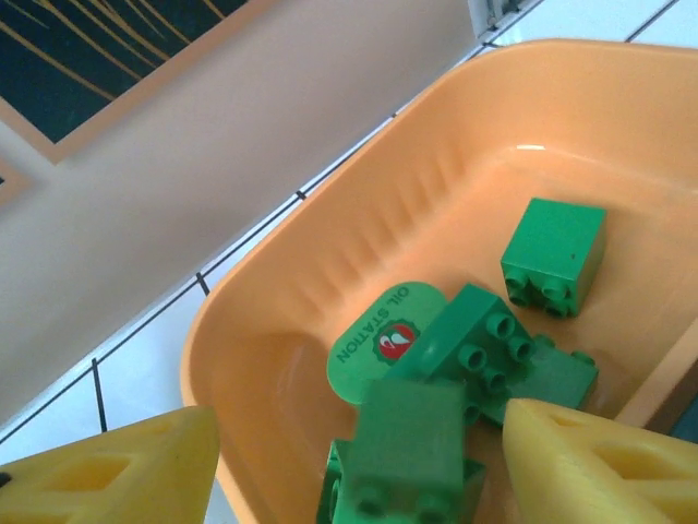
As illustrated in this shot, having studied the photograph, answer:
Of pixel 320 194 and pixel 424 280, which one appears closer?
pixel 320 194

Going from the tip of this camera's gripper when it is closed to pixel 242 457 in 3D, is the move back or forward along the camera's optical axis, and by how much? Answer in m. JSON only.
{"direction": "forward", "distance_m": 0.068}

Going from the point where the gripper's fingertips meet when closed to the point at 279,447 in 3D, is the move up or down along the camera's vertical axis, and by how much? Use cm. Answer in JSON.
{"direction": "down", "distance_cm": 4.7}

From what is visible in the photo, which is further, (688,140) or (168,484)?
(688,140)

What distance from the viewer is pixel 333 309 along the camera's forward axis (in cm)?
24.4

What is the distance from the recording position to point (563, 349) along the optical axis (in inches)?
7.29

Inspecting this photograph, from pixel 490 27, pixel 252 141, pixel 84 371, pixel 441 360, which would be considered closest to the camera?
pixel 441 360

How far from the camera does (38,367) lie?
367 millimetres

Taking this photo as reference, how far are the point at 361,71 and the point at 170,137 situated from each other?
0.589ft

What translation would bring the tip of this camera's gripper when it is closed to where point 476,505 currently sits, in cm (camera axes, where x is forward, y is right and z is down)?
(6.1, 4.4, 5.2)

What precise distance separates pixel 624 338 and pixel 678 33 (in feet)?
0.732

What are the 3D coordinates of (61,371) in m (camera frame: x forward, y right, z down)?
(0.374, -0.252, 0.092)

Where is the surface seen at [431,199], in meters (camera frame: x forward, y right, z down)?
(0.256, 0.049, -0.040)

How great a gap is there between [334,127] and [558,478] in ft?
1.238

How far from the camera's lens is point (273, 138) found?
1.254 ft

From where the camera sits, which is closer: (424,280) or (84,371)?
(424,280)

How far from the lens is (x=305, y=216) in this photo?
21.7 centimetres

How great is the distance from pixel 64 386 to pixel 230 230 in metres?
0.177

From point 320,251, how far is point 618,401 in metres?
0.148

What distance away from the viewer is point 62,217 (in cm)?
32.9

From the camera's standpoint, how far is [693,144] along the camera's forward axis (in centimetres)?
18.3

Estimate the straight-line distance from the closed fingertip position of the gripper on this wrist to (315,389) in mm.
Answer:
135

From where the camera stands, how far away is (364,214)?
0.235 meters

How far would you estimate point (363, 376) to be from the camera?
0.601ft

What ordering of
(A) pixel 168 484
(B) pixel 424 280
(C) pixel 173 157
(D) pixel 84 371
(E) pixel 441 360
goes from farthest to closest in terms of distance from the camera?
(C) pixel 173 157
(D) pixel 84 371
(B) pixel 424 280
(E) pixel 441 360
(A) pixel 168 484

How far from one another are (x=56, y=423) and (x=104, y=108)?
0.742ft

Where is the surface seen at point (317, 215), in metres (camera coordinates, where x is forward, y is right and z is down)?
(0.220, -0.016, -0.026)
